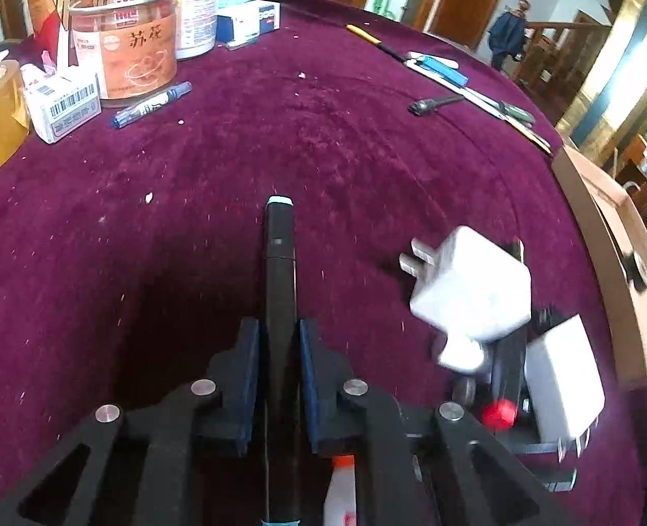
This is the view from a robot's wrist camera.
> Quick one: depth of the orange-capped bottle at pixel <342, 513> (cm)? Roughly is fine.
8
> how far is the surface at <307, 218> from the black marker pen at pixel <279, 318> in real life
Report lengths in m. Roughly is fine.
0.06
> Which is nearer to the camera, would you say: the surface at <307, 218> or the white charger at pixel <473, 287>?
white charger at pixel <473, 287>
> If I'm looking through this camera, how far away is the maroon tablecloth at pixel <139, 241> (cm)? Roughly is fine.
13
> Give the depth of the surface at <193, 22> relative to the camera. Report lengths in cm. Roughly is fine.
20
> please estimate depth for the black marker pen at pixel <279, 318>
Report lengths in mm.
120
